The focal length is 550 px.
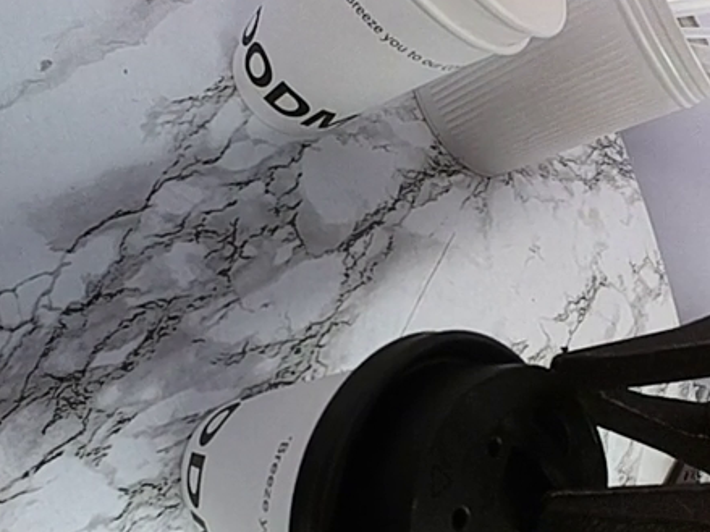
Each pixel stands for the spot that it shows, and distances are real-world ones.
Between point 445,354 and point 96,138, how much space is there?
156 millimetres

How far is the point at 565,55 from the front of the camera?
0.795 ft

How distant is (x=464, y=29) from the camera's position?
0.158 m

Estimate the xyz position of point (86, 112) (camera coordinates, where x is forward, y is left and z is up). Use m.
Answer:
(0.190, 0.104, 0.062)

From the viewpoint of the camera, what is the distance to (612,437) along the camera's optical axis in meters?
0.379

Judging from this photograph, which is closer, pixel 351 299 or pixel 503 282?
pixel 351 299

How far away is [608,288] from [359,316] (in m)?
0.268

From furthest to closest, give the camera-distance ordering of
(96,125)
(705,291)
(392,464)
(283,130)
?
(705,291)
(283,130)
(96,125)
(392,464)

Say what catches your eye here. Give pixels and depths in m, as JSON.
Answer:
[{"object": "ribbed white tub", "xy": [574, 68], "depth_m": 0.243}]

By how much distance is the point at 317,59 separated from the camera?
193 millimetres

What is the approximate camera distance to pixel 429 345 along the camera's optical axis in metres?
0.115

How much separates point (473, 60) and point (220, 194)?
112mm

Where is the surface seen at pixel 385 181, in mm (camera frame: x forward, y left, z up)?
(281, -16, 43)

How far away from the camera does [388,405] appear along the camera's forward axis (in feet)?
0.336

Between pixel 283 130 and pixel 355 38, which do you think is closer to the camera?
pixel 355 38

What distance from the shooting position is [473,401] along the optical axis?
0.334 ft

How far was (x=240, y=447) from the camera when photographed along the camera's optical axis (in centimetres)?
13.6

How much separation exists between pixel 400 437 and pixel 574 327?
31.3cm
